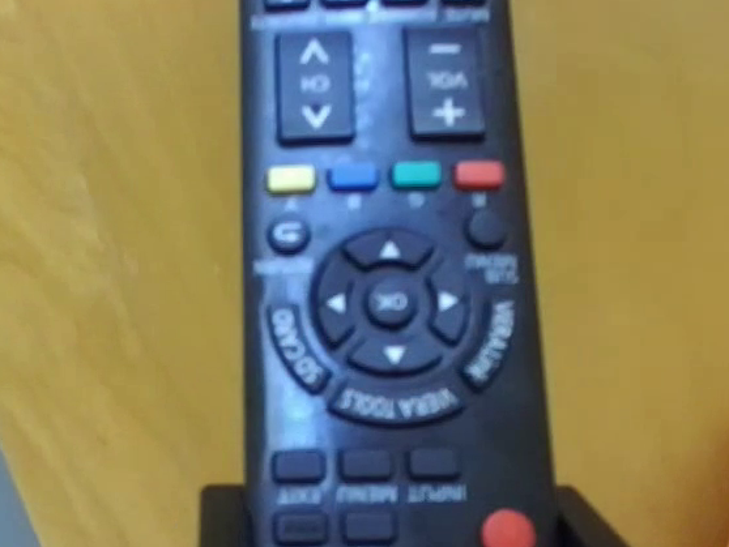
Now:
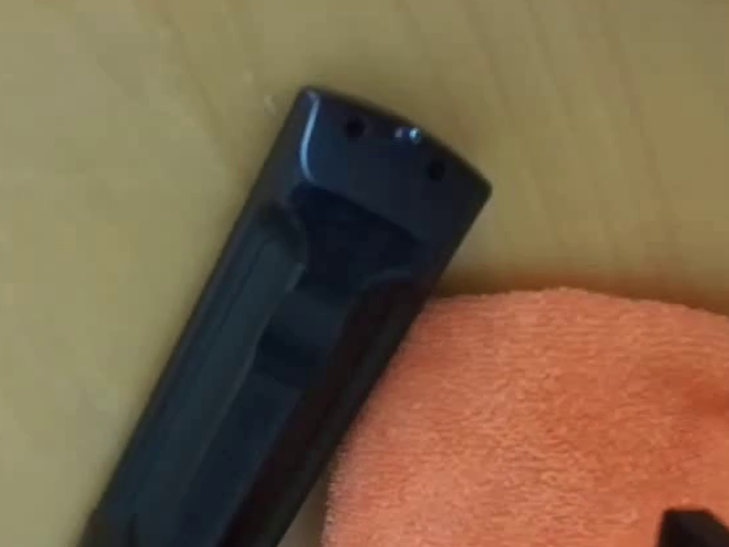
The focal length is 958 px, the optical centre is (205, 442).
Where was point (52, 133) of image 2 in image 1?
[653, 15]
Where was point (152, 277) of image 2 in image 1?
[688, 172]
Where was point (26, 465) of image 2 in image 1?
hidden
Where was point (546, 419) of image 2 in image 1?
out of view
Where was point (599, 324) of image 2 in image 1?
out of view
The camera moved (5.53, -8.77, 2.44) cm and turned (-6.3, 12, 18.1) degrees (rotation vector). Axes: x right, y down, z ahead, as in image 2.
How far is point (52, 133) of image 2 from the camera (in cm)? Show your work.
In image 1: (653, 15)
Lens distortion: small
Corrected for the turn = (653, 15) rotated by (6.3, -12, -18.1) degrees = (283, -177)
Shift in y = -177 - 133 = -310 px
Pixels from centre = -177 - 442 = -619 px
Depth = (focal length · move down - pixels from centre · move ahead) / shift = (958 · (-8.77) - (-619) · 2.44) / (-310) = (-8401.66 - (-1510.36)) / (-310) = -6891.3 / (-310) = 22.2 cm
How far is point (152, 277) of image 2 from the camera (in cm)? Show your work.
In image 1: (688, 172)
Lens distortion: small
Corrected for the turn = (688, 172) rotated by (6.3, -12, -18.1) degrees = (358, -26)
Shift in y = -26 - 277 = -303 px
Pixels from centre = -26 - 442 = -468 px
Depth = (focal length · move down - pixels from centre · move ahead) / shift = (958 · (-8.77) - (-468) · 2.44) / (-303) = (-8401.66 - (-1141.92)) / (-303) = -7259.74 / (-303) = 24.0 cm
